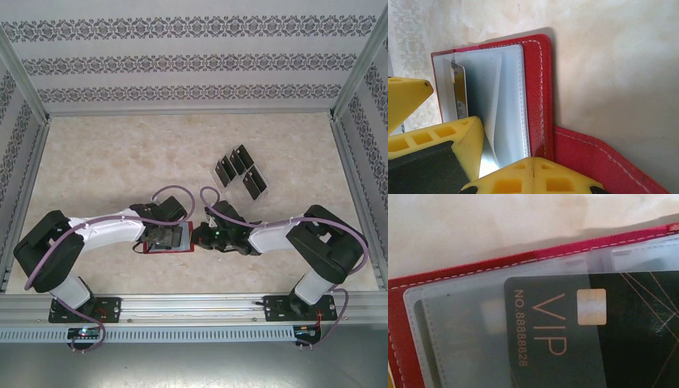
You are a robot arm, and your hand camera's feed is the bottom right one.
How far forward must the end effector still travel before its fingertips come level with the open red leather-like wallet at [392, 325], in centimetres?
0.9 centimetres
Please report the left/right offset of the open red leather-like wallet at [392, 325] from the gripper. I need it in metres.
Left 0.047 metres
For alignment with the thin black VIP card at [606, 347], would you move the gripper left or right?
Right
